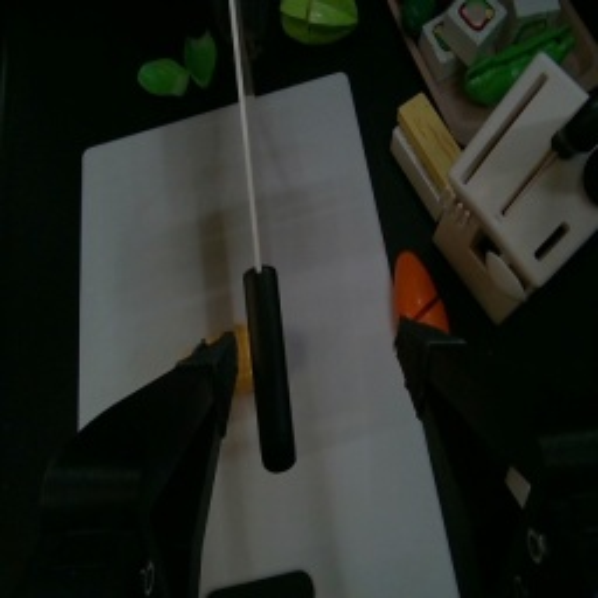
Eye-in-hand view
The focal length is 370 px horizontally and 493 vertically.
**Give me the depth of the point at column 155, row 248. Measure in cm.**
Around 33.8cm

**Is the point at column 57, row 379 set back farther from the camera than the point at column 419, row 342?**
Yep

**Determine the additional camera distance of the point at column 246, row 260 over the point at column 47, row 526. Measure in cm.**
Around 25.5cm

